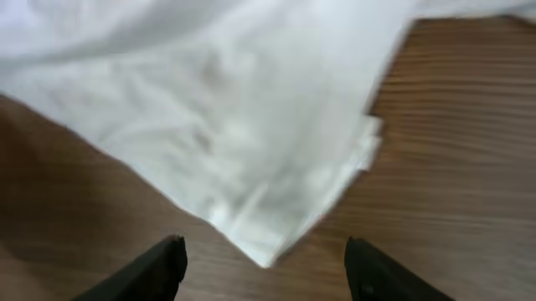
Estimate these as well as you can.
- fingertip approach offset of the white cloth at (214, 89): 0.072 metres.
- in-plane offset from the gripper's centerline to the white cloth at (214, 89): Left by 0.027 metres, then up by 0.041 metres.
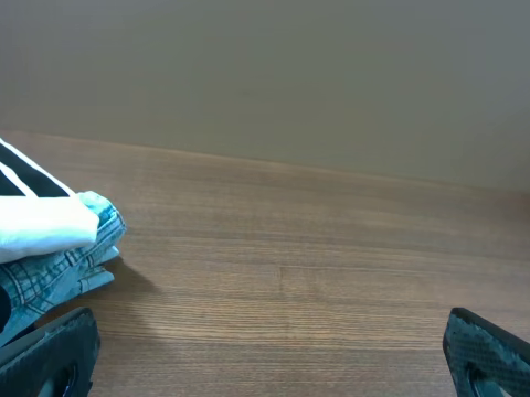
- fingertip approach offset of the white cloth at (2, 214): 0.090 metres.
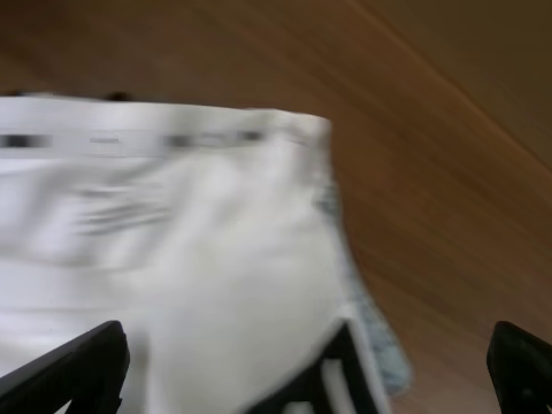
- fingertip approach offset of the white cloth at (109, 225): 0.158 metres.
